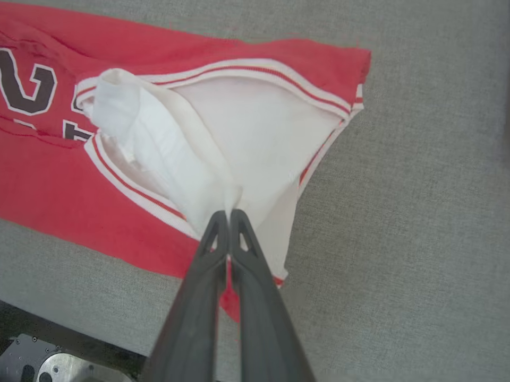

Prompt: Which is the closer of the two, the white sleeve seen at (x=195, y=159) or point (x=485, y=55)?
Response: The white sleeve seen at (x=195, y=159)

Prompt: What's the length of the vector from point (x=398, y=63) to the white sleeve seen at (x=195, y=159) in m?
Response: 0.160 metres

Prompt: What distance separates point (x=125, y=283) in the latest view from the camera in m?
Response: 0.187 metres

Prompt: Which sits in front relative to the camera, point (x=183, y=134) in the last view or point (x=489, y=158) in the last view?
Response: Point (x=183, y=134) in the last view

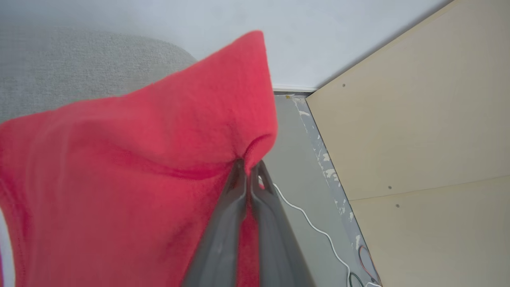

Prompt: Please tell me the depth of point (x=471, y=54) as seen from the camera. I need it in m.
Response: 0.462 metres

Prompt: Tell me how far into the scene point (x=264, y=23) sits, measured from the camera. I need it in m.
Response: 0.474 metres

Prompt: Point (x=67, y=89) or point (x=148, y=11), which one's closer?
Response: Point (x=67, y=89)

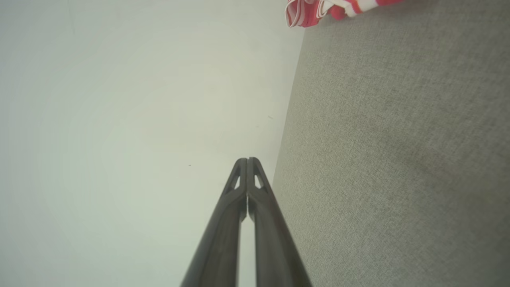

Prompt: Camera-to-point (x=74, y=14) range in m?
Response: 0.366 metres

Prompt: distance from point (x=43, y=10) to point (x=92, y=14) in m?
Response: 0.081 metres

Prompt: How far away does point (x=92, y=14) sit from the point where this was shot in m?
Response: 0.372 metres

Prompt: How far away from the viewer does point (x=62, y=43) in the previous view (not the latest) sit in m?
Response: 0.205 metres

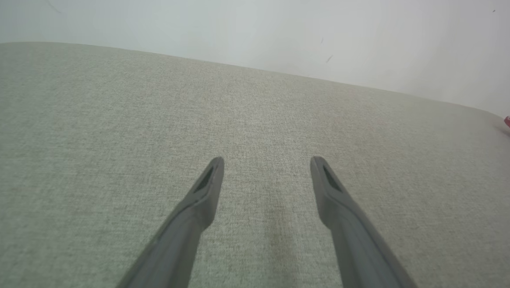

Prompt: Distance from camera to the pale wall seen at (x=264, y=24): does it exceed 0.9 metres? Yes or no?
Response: No

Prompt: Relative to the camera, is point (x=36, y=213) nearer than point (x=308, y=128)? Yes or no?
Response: Yes

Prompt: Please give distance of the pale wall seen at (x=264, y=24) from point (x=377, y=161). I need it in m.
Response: 0.401 metres

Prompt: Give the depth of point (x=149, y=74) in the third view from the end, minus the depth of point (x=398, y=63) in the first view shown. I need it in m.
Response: 0.064 metres

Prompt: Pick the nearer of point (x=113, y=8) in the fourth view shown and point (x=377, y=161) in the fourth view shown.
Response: Point (x=377, y=161) in the fourth view shown

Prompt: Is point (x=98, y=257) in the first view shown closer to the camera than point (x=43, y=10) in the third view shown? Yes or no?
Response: Yes

